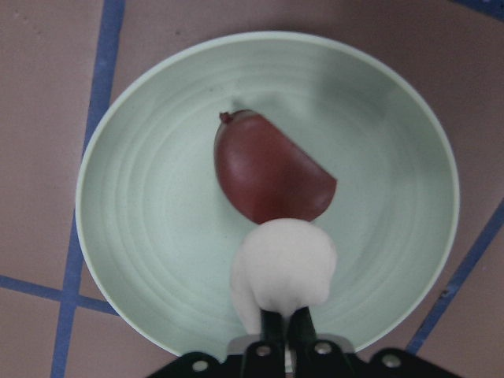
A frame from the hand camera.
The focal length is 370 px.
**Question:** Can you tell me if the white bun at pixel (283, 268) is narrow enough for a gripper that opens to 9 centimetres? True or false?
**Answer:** true

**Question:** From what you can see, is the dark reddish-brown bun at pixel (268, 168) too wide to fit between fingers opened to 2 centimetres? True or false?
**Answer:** true

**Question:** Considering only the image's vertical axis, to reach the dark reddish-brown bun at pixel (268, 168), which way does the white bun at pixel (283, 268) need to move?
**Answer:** up

